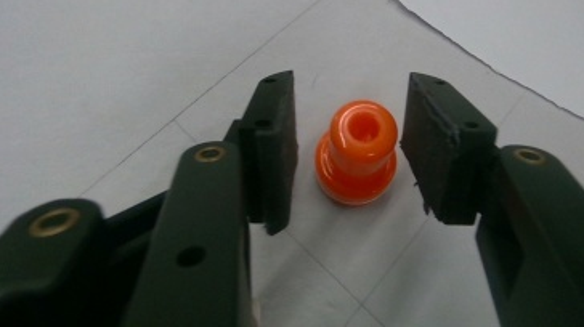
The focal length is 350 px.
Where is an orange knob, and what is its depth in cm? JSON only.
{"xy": [353, 149], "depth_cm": 9.2}
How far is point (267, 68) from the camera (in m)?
0.134
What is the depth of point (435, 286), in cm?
10.4
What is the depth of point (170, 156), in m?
0.118
